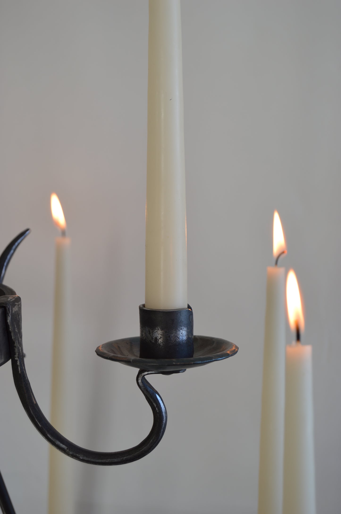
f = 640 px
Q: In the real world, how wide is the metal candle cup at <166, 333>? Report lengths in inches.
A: 1.1 inches.
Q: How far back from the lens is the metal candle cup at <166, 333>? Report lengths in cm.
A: 34.8 centimetres.
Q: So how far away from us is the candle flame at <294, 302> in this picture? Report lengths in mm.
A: 380 millimetres.
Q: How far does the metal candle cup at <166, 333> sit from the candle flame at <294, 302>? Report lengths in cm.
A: 8.4 centimetres.
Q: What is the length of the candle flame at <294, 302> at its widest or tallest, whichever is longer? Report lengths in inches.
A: 1.4 inches.
